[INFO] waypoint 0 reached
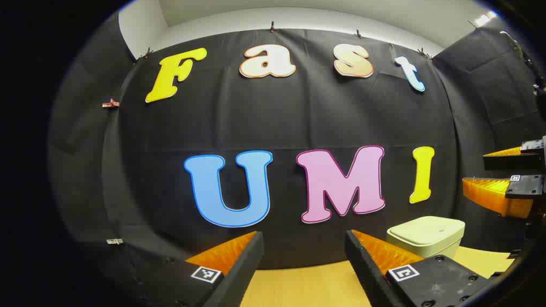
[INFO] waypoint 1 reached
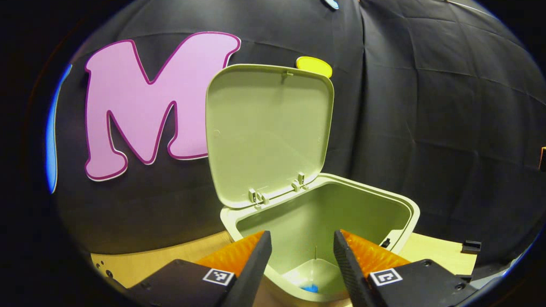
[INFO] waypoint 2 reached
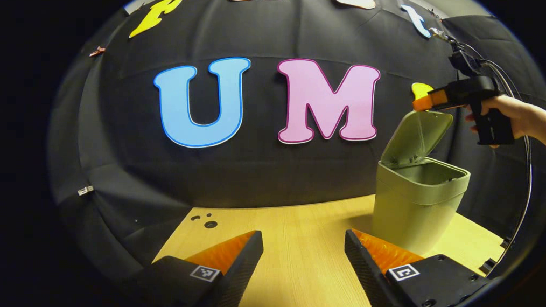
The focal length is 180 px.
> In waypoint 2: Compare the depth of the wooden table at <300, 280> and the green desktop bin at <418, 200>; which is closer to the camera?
green desktop bin
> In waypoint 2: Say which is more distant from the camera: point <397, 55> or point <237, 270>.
point <397, 55>
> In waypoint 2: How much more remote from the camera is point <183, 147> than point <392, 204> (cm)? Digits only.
22.9
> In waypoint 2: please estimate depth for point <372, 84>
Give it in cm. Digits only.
48.0
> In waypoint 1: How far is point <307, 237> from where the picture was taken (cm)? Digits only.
33.1
